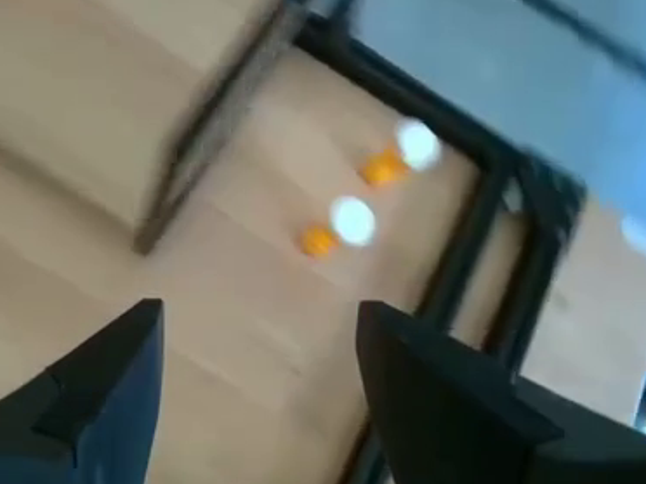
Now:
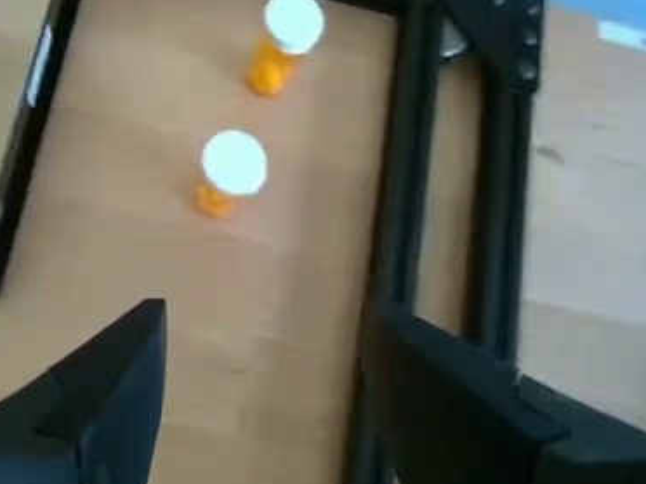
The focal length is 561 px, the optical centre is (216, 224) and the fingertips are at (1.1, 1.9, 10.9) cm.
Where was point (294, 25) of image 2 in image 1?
[414, 145]
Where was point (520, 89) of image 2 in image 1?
[553, 245]
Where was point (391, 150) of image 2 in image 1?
[450, 253]
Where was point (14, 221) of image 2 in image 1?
[178, 203]
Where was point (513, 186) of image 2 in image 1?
[529, 311]
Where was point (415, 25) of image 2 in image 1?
[494, 177]
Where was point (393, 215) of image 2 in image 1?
[438, 299]
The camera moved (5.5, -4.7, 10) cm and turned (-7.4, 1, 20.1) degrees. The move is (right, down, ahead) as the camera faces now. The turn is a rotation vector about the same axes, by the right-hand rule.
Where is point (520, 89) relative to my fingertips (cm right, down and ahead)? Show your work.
Match in image 1: (553, 245)
Lens distortion: small
With the camera's turn undone = (553, 245) rotated by (7.4, -1, -20.1) degrees = (520, 57)
Shift in y = 57 - 89 = -32 px
Pixels from centre = 57 - 224 = -167 px
Depth = (focal length * move down - pixels from centre * move ahead) / shift = (561 * (-4.7) - (-167) * 10) / (-32) = (-2636.7 - (-1670)) / (-32) = -966.7 / (-32) = 30.2 cm
Right of the camera ≈ 16.5 cm
Down from the camera ≈ -7.4 cm
From the fingertips = (right, down, depth) - fingertips = (16.5, -7.4, 30.2) - (1.1, 1.9, 10.9) = (15.4, -9.3, 19.3) cm
Between the fingers? no
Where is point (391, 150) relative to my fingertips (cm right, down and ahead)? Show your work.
Match in image 1: (450, 253)
Lens distortion: small
With the camera's turn undone = (450, 253) rotated by (7.4, -1, -20.1) degrees = (424, 101)
Shift in y = 101 - 150 = -49 px
Pixels from centre = 101 - 224 = -123 px
Depth = (focal length * move down - pixels from centre * move ahead) / shift = (561 * (-4.7) - (-123) * 10) / (-49) = (-2636.7 - (-1230)) / (-49) = -1406.7 / (-49) = 28.7 cm
Right of the camera = (x - centre x) * depth / focal length = (391 - 216) * 28.7 / 561 = 9.0 cm
Down from the camera = (y - centre y) * depth / focal length = (150 - 224) * 28.7 / 561 = -3.8 cm
From the fingertips = (right, down, depth) - fingertips = (9.0, -3.8, 28.7) - (1.1, 1.9, 10.9) = (7.9, -5.7, 17.8) cm
Between the fingers? no
